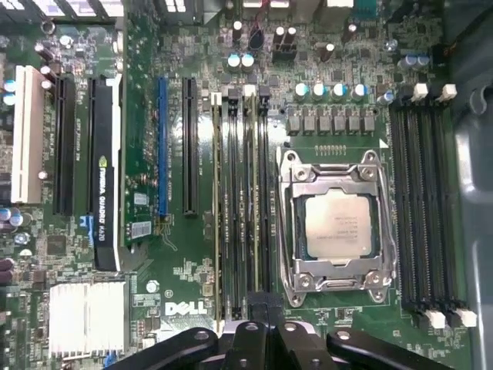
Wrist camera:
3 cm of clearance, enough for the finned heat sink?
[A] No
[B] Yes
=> A
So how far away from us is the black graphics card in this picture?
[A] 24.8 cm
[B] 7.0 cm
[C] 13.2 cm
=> C
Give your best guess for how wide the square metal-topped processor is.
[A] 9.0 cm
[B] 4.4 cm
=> B
